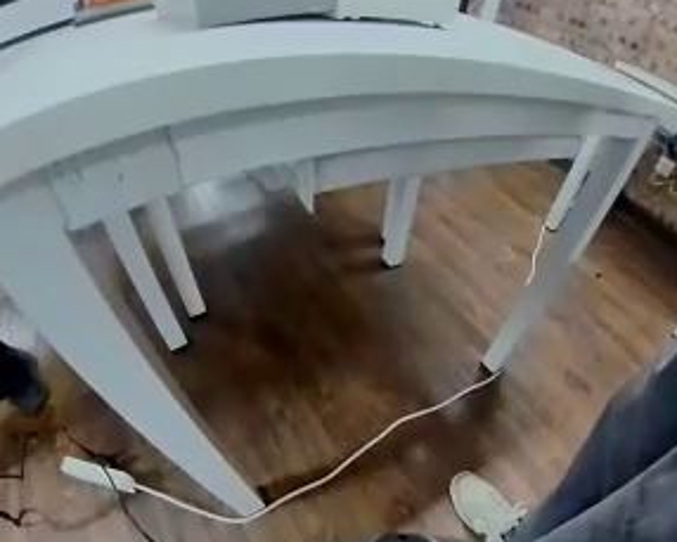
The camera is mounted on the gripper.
Input: Can you tell if the spot at pixel x=448, y=315 is more than 43 cm away from the camera? Answer yes or no.
Output: Yes
Input: Tell me the distance from the viewpoint to the spot at pixel x=169, y=351. Answer in centimeters.
Output: ~94.9 cm
Input: Which is nearer in depth, the spot at pixel x=512, y=278 or the spot at pixel x=105, y=540?
Output: The spot at pixel x=105, y=540
